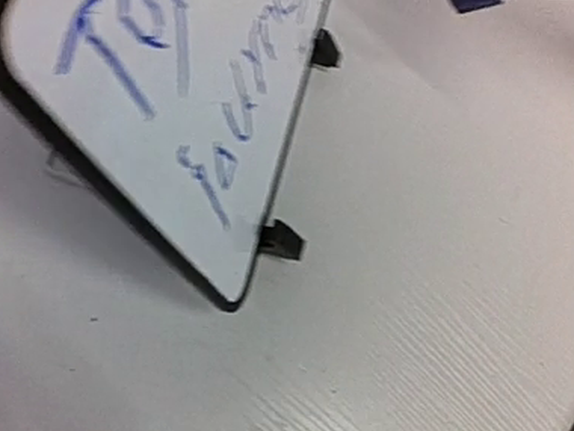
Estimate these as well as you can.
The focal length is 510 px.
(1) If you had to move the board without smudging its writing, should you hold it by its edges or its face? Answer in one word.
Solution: Edges
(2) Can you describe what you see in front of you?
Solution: A small whiteboard with a dark edge and blue handwriting lies at an angle on a pale surface, with two black pieces sticking out along one side. Part of a dark blue object shows at the top of the view. The picture is a little blurry.
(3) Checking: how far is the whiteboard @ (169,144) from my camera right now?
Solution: 18.6 cm
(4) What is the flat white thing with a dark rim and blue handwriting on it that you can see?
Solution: It is a small whiteboard.
